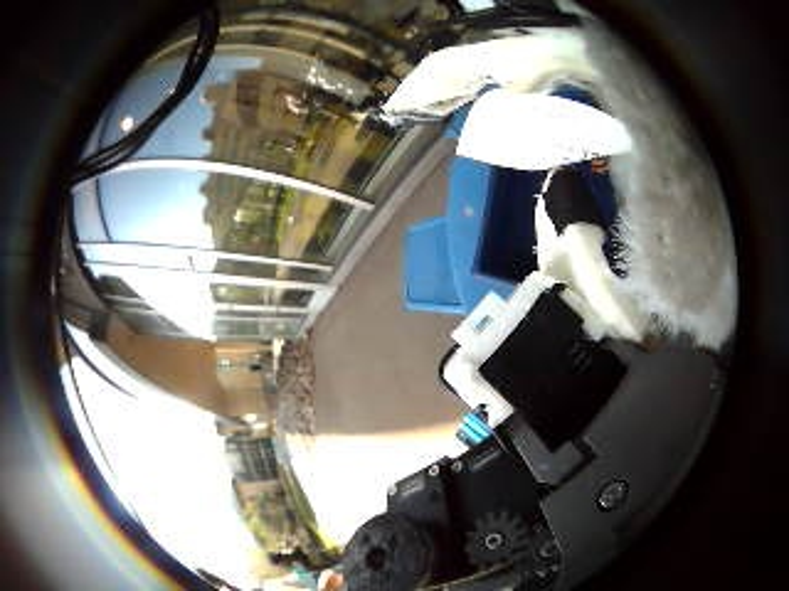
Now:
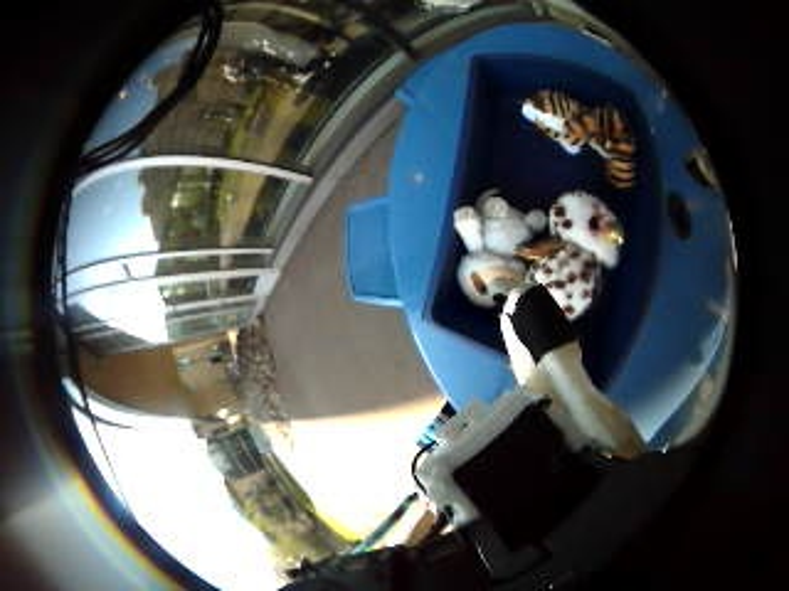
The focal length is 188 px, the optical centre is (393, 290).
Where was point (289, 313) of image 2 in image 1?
[338, 329]
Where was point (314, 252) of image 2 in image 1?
[370, 273]
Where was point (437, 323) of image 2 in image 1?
[486, 273]
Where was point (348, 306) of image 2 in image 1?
[399, 323]
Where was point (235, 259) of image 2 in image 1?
[293, 271]
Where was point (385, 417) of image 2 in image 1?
[419, 439]
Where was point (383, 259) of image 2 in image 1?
[438, 271]
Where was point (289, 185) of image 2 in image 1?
[351, 211]
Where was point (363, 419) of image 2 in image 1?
[395, 440]
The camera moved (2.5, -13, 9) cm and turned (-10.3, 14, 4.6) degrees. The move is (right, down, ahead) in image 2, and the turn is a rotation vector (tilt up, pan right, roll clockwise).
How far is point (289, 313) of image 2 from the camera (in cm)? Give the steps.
In image 1: (338, 329)
Lens distortion: too large to triangulate
Depth by eye ~ 242.1 cm
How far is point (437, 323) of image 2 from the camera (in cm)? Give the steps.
In image 1: (486, 273)
Lens distortion: small
With the camera's turn undone = (486, 273) rotated by (10.3, -14, -4.6) degrees = (433, 235)
Parallax in y = 235 - 323 = -88 px
Pixels from centre = 235 - 290 = -55 px
Depth = (focal length * move down - pixels from centre * move ahead) / parallax = (188 * (-13) - (-55) * 9) / (-88) = (-2444 - (-495)) / (-88) = -1949 / (-88) = 22.1 cm
